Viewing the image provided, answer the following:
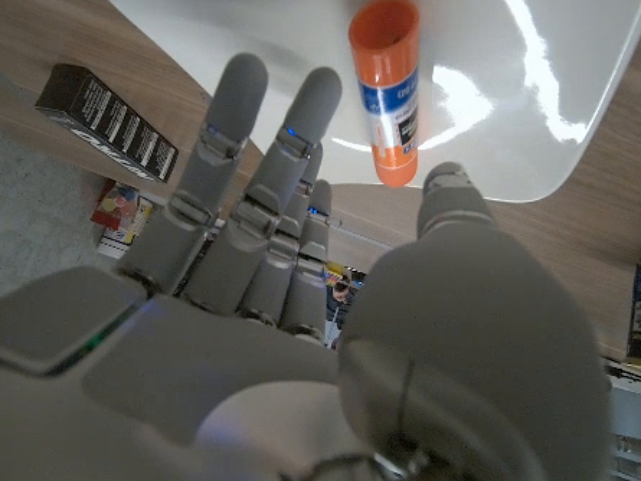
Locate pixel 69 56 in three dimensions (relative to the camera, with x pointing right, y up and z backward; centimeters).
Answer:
(-21.2, 14.3, -26.4)

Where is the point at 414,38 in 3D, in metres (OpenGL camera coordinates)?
(0.035, 0.070, -0.121)

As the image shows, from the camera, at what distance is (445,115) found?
16.9 cm

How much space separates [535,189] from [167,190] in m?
0.599

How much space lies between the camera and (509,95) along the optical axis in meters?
0.147

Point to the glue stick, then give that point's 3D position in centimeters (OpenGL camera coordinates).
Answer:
(388, 84), at (2.8, 5.9, -13.2)

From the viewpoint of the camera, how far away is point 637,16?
106 millimetres

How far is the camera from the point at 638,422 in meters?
1.551

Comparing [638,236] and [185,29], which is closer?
[185,29]

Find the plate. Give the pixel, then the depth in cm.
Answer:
(576, 108), 14.0 cm

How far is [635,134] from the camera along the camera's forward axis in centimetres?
16.3

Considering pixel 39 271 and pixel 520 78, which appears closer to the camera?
pixel 520 78

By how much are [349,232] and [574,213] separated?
277 mm

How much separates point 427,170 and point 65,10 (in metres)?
0.263

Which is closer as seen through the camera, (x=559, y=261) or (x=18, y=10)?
(x=18, y=10)

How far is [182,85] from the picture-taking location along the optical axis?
0.252 metres

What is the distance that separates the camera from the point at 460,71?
144 mm

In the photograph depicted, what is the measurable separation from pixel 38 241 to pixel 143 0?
3.036 feet

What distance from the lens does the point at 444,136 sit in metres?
0.183
